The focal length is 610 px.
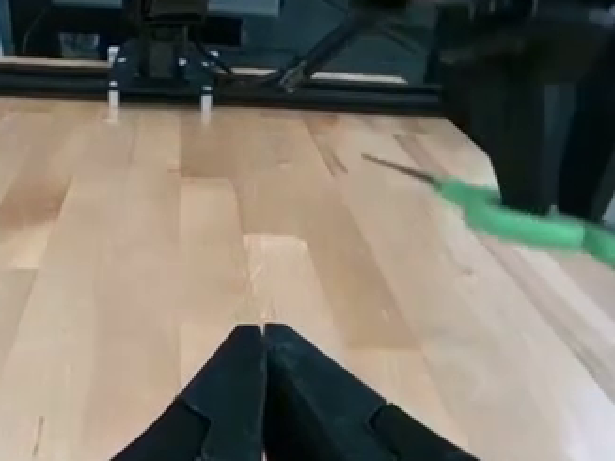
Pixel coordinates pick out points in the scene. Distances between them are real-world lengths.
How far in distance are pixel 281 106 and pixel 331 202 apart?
9.62 inches

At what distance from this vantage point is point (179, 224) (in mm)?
467

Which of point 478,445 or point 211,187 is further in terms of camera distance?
point 211,187

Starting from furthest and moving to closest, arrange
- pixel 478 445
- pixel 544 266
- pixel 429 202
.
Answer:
pixel 429 202 > pixel 544 266 > pixel 478 445

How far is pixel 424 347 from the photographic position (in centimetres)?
38.3

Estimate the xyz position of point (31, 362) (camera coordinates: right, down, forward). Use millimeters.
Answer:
(-150, 72, 310)

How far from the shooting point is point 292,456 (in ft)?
0.260

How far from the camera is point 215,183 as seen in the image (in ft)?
1.777

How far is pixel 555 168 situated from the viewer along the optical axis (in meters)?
0.238

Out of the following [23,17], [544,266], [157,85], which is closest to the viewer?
[544,266]

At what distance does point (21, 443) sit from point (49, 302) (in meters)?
0.112

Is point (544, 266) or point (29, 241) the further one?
point (544, 266)

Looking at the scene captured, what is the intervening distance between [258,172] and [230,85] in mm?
203

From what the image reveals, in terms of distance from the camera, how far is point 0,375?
298 mm

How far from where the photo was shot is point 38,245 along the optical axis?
40.9cm

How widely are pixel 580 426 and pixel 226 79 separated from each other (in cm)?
54.6

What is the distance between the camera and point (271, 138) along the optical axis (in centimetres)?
65.8

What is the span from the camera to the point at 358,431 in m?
0.068

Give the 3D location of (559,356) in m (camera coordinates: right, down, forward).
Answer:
(0.150, 0.077, 0.396)

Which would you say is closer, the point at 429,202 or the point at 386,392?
the point at 386,392

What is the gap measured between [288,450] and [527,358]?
33.8 centimetres

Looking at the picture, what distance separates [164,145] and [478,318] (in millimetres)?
344

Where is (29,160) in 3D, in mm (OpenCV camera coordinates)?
(-255, -65, 528)
